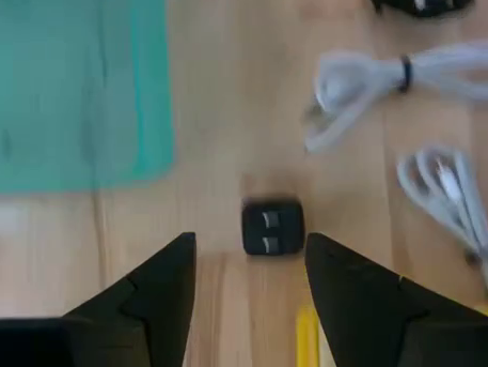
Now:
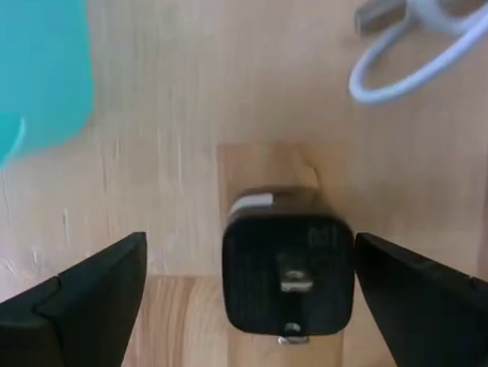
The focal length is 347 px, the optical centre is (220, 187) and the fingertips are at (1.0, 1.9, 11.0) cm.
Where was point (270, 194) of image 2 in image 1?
[268, 197]
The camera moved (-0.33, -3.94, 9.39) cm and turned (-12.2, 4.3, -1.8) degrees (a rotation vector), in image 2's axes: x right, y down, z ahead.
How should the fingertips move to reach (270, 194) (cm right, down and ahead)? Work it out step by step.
Same point in image 1: (268, 197)
Lens distortion: small
Without the rotation = (268, 197) rotated by (12.2, -4.3, 1.8) degrees = (243, 124)
Parallax in y = 124 − 194 = -70 px
Pixels from centre = 124 − 187 = -63 px
Depth = (focal length × move down − pixels from centre × move ahead) ÷ parallax = (347 × (-3.94) − (-63) × 9.39) ÷ (-70) = (-1367.18 − (-591.57)) ÷ (-70) = -775.61 ÷ (-70) = 11.1 cm
Right of the camera = (x − centre x) × depth ÷ focal length = (270 − 220) × 11.1 ÷ 347 = 1.6 cm
Down from the camera = (y − centre y) × depth ÷ focal length = (194 − 187) × 11.1 ÷ 347 = 0.2 cm
From the fingertips = (right, down, depth) − fingertips = (1.6, 0.2, 11.1) − (1.0, 1.9, 11.0) = (0.6, -1.7, 0.1) cm
Would closing now pinch that exact spot? maybe
